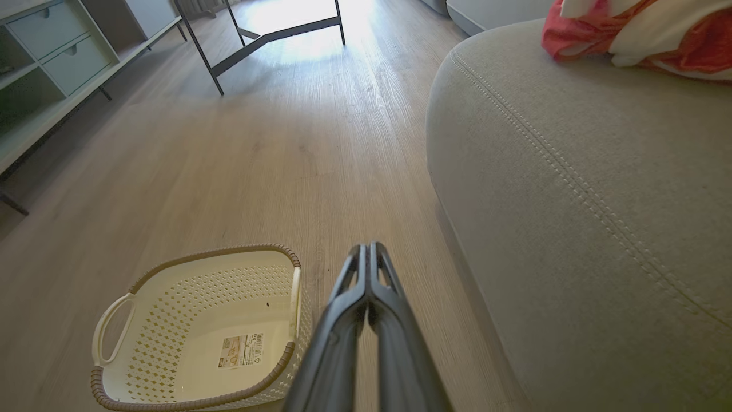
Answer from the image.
Question: Tell me the distance from the viewpoint to the basket at x=171, y=348. Roughly is fine.
Answer: 492 millimeters

Question: What is the Euclidean distance between the grey seat at x=572, y=189 and the basket at x=171, y=348? Roughly is fine.
Answer: 632 millimeters

Question: the depth at the spot at x=253, y=127? Roughly is fine.
Answer: 1073 millimeters

Question: Please tell me the depth of the spot at x=91, y=332 as seen from the camera. Roughly is fine.
Answer: 593 millimeters

Question: Which is the closer of the two, the grey seat at x=572, y=189 or the spot at x=316, y=197?
Answer: The grey seat at x=572, y=189

Question: The spot at x=632, y=63 — depth? Roughly is fine.
Answer: 252 millimeters

Question: How far is the spot at x=449, y=125 from where the picture was taken? Roughly is fine.
Answer: 411 millimeters

Question: please estimate depth for the spot at x=181, y=40
Roughly is fine.
Answer: 2258 millimeters

